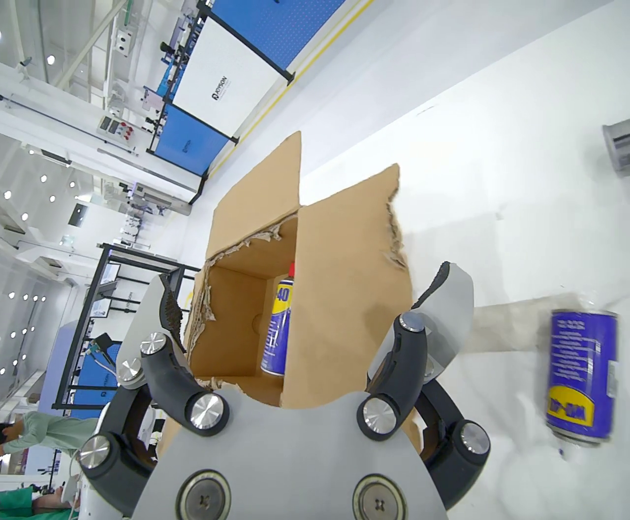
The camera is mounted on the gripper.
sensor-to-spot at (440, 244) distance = 12 inches
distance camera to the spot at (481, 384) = 9 inches
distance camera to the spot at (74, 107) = 121 inches
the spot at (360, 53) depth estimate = 71 inches
